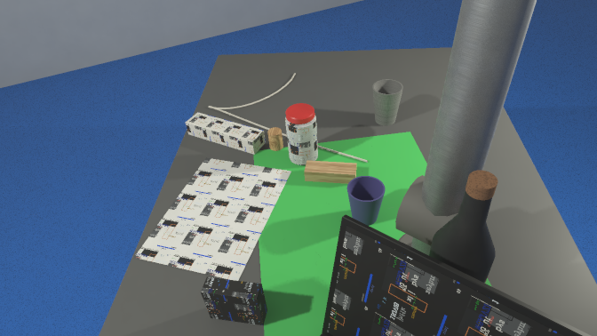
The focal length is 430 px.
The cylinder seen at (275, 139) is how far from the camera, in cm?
98.9 cm, roughly.

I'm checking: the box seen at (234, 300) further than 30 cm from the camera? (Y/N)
Y

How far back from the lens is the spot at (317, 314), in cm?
It's roughly 68.4 cm from the lens.

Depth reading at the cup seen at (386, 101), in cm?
The camera is 100.6 cm from the cup seen at (386, 101).

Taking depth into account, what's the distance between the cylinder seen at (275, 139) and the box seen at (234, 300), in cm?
Around 43.9 cm.

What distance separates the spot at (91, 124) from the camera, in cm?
It's roughly 264.1 cm from the lens.

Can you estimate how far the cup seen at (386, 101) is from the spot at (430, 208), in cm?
Best guess: 44.5 cm.

